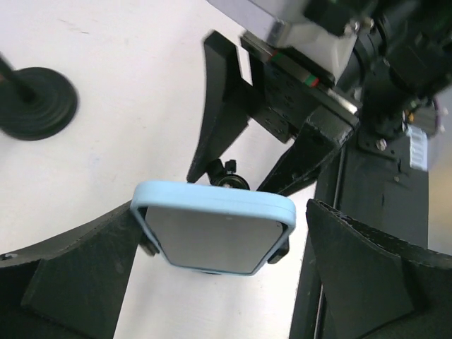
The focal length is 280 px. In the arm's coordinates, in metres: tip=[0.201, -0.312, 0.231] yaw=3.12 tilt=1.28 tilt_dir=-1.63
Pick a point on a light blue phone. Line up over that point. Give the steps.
Light blue phone: pixel (206, 229)
Going straight down, the gripper lands at: (205, 251)
Offset right in the image: about -0.010 m
Offset up in the image: about -0.014 m, ignoring height (the point only appears above the landing spot because of the viewpoint)
Image right, in the arm's axes = (cos(yaw), sin(yaw)) = (cos(3.12), sin(3.12)) = (-1.000, 0.022)
Image up, in the arm's axes = (-sin(yaw), cos(yaw)) = (-0.022, -1.000)
Move = offset right * image right + offset up * image up = -0.010 * (-1.000, 0.022) + (-0.014) * (-0.022, -1.000) = (0.010, 0.014) m
Goal = tip + move = (0.201, -0.312) + (0.010, 0.014) = (0.211, -0.298) m
Length of the move = sqrt(0.010^2 + 0.014^2) = 0.017 m
Lined up before moving (within 0.02 m)? 0.017 < 0.02, so yes
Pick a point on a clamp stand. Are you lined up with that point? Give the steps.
Clamp stand: pixel (38, 98)
Going straight down, the gripper lands at: (205, 251)
Offset right in the image: about -0.235 m
Offset up in the image: about 0.195 m
Image right, in the arm's axes = (cos(yaw), sin(yaw)) = (cos(3.12), sin(3.12)) = (-1.000, 0.022)
Image up, in the arm's axes = (-sin(yaw), cos(yaw)) = (-0.022, -1.000)
Move = offset right * image right + offset up * image up = -0.235 * (-1.000, 0.022) + 0.195 * (-0.022, -1.000) = (0.231, -0.200) m
Goal = tip + move = (0.201, -0.312) + (0.231, -0.200) = (0.432, -0.512) m
Length of the move = sqrt(0.231^2 + (-0.200)^2) = 0.306 m
Lined up (within 0.02 m)? 0.306 >= 0.02, so no
